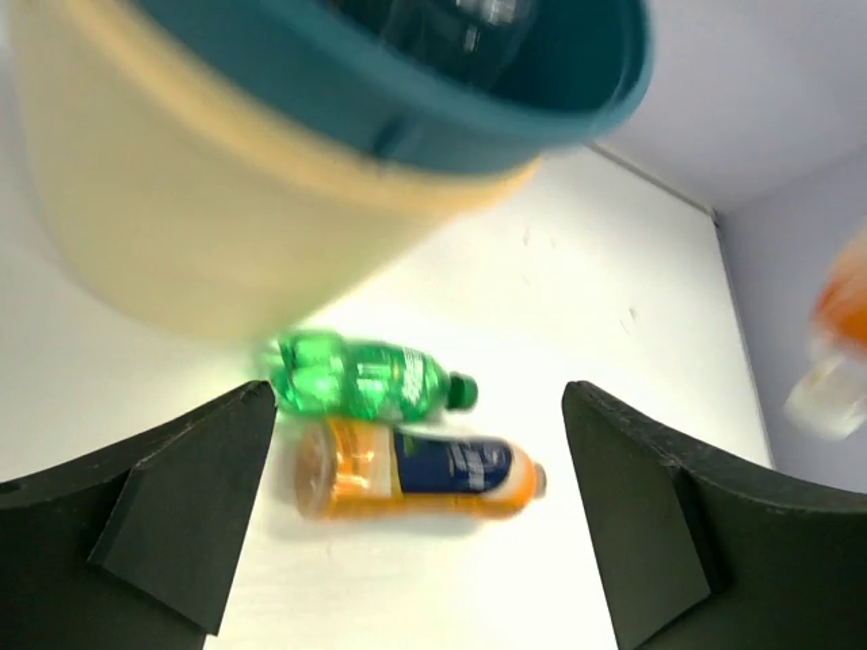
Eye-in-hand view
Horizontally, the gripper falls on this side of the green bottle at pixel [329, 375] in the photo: right
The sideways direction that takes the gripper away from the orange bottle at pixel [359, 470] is right.
